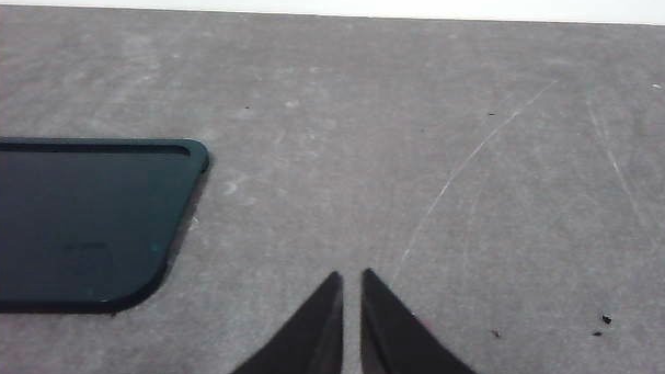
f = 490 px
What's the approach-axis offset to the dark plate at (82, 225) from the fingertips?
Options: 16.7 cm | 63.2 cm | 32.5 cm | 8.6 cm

16.7 cm

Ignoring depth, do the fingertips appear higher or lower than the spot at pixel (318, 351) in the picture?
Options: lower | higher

higher

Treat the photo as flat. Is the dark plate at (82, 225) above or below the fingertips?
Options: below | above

above

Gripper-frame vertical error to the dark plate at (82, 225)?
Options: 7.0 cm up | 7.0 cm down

7.0 cm down

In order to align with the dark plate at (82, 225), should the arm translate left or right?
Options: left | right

left

